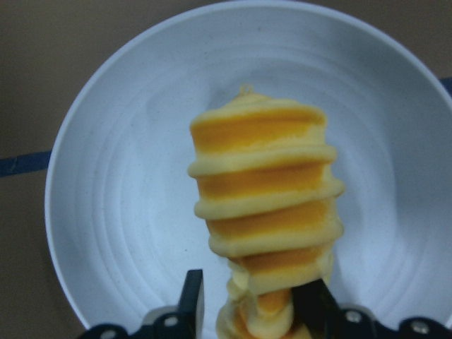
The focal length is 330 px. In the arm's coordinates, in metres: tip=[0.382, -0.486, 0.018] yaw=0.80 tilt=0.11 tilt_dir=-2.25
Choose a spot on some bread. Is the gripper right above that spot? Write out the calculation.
Bread: at (265, 183)
Spot straight below the gripper: (251, 287)
Gap right in the image ≈ 0.006 m
Gap up in the image ≈ 0.056 m
Image right, in the arm's axes = (cos(yaw), sin(yaw)) = (cos(0.80), sin(0.80)) = (0.697, 0.717)
Image up, in the arm's axes = (-sin(yaw), cos(yaw)) = (-0.717, 0.697)
Move = gap right × image right + gap up × image up = 0.006 × (0.697, 0.717) + 0.056 × (-0.717, 0.697) = (-0.036, 0.043) m
Target = tip + move = (0.382, -0.486) + (-0.036, 0.043) = (0.346, -0.443) m
Distance to move = √((-0.036)² + 0.043²) = 0.056 m
Lined up (within 0.02 m)? 0.056 ≥ 0.02, so no
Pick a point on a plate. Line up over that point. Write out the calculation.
Plate: at (120, 183)
Spot straight below the gripper: (251, 287)
Gap right in the image ≈ -0.070 m
Gap up in the image ≈ 0.049 m
Image right, in the arm's axes = (cos(yaw), sin(yaw)) = (cos(0.80), sin(0.80)) = (0.697, 0.717)
Image up, in the arm's axes = (-sin(yaw), cos(yaw)) = (-0.717, 0.697)
Move = gap right × image right + gap up × image up = -0.070 × (0.697, 0.717) + 0.049 × (-0.717, 0.697) = (-0.084, -0.016) m
Target = tip + move = (0.382, -0.486) + (-0.084, -0.016) = (0.298, -0.502) m
Distance to move = √((-0.084)² + (-0.016)²) = 0.086 m
Lined up before the move (within 0.02 m)? 0.086 ≥ 0.02, so no
